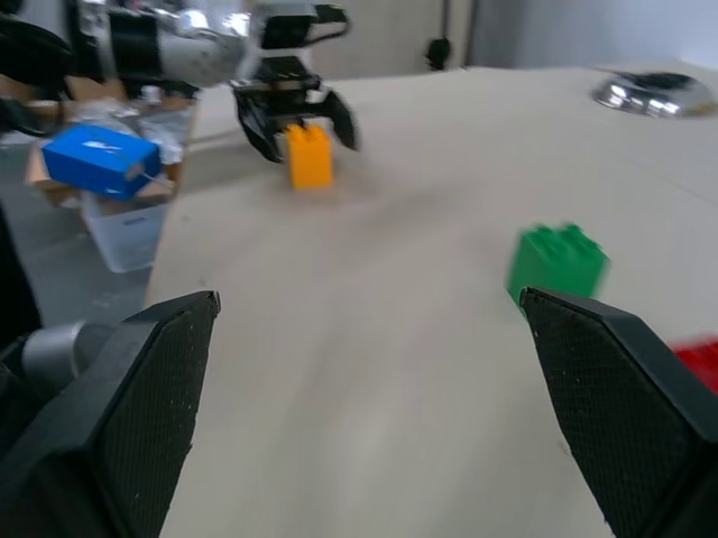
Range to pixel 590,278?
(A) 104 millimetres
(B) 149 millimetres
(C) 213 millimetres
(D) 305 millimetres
C
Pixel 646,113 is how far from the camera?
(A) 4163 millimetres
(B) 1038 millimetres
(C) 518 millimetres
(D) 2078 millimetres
C
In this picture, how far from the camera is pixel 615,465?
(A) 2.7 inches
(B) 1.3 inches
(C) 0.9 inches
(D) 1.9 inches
A
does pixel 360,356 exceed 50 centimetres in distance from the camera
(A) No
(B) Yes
A
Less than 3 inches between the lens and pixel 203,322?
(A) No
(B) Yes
A
